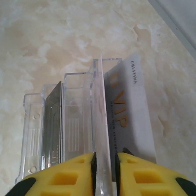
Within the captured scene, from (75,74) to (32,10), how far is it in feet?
0.47

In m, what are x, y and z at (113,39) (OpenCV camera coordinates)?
(0.025, -0.095, 0.261)

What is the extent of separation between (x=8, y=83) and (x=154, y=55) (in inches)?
8.62

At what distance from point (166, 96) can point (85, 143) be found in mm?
132

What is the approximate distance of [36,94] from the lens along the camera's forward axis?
0.712 feet

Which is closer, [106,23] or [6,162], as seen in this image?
[6,162]

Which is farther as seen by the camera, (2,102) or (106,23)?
(106,23)

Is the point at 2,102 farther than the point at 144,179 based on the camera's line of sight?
Yes

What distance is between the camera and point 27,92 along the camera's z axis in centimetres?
21.8

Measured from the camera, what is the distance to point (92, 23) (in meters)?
0.27

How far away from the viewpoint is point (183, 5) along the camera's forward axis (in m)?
0.28

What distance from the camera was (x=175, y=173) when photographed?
0.07 metres

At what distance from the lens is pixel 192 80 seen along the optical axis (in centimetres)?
24.4

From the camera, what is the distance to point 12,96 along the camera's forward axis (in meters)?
0.21

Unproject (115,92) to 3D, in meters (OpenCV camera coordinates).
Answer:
(0.013, -0.004, 0.117)

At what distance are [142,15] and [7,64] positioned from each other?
236mm

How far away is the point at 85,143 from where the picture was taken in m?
0.20
